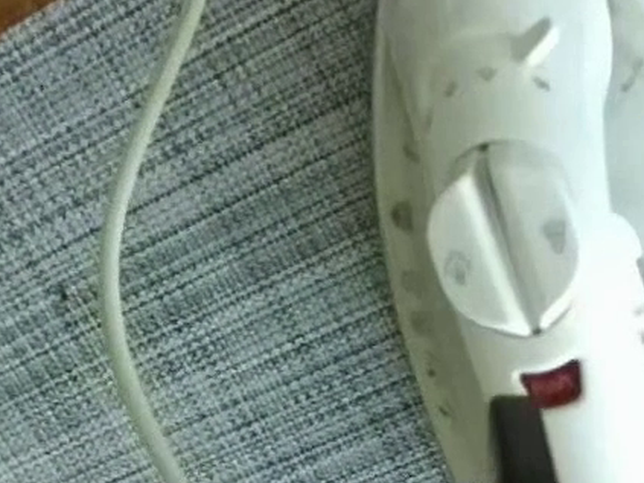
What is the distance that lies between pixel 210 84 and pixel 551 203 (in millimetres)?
168

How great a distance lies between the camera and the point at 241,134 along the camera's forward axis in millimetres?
346

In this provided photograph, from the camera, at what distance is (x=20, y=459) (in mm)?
396

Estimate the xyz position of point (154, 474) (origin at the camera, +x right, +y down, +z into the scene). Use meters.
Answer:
(-0.057, 0.080, 0.384)

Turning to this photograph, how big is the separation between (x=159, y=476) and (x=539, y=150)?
221 mm

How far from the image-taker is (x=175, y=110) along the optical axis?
0.35 m

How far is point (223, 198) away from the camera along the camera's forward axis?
353mm

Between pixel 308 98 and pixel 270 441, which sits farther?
pixel 270 441

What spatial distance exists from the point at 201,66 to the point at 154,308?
0.263 ft

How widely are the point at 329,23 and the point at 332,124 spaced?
0.03m

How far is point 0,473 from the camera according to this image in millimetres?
400

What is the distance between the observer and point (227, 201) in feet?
1.16

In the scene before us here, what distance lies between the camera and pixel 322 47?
333 millimetres

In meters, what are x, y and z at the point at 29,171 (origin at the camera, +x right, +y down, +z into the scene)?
(-0.092, -0.022, 0.368)

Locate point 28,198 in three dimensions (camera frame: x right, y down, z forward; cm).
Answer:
(-9.3, -1.3, 37.0)

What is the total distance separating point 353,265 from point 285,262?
0.073ft

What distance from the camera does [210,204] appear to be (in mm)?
355

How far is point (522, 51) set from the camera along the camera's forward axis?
226 mm

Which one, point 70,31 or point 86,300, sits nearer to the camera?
point 70,31

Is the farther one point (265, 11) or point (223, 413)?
point (223, 413)
